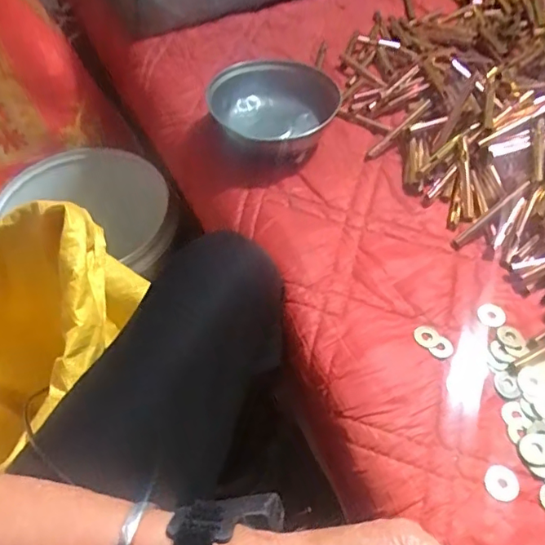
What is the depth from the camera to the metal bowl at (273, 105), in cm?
57.6
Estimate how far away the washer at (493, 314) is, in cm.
44.9
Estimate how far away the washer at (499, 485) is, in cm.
36.7
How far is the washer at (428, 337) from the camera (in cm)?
44.0
